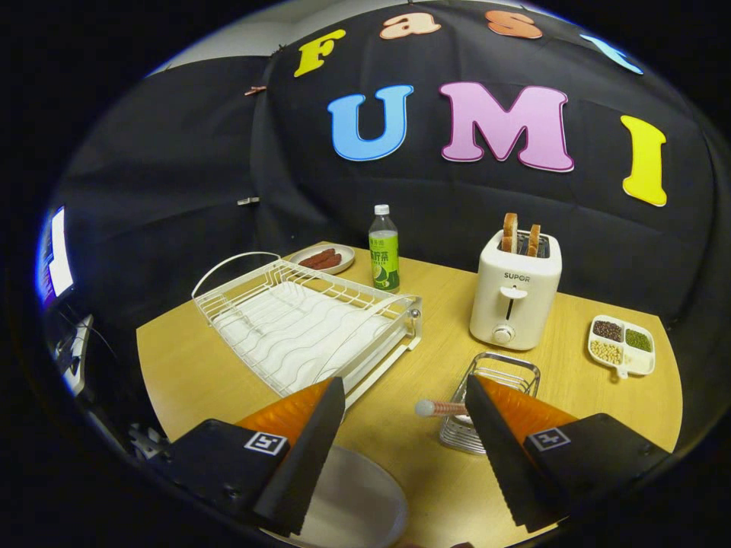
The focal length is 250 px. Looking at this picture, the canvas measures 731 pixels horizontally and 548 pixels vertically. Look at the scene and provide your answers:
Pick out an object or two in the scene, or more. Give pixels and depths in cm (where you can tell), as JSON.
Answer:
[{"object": "green drink bottle", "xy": [384, 251], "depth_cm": 47.8}, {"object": "white dish rack", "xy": [301, 320], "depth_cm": 45.8}, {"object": "white plate", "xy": [359, 498]}, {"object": "spoon", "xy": [438, 409]}, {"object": "wooden table", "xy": [408, 426], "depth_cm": 23.6}, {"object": "wire basket", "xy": [499, 374]}]

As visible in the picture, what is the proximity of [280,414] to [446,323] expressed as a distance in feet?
1.227

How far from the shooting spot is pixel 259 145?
90.2cm

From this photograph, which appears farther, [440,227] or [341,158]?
[341,158]

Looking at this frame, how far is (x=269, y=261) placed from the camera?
1.157 metres

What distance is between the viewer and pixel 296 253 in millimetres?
742

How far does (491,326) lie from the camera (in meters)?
0.326

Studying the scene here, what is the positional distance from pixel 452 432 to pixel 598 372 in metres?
0.272

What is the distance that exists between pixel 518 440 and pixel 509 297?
0.248 meters

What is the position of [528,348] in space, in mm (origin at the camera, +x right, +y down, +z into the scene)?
(243, 131, 304)

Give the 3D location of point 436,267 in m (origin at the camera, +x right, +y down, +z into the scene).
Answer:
(0.183, -0.020, 0.627)

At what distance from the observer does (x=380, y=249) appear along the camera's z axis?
0.477 m

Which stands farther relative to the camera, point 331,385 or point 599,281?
point 599,281

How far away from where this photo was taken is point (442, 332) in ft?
1.295

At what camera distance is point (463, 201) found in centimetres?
60.3

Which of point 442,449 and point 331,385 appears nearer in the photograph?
point 331,385

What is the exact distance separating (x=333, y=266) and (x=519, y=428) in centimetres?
62.3

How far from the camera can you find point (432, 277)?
1.907 ft
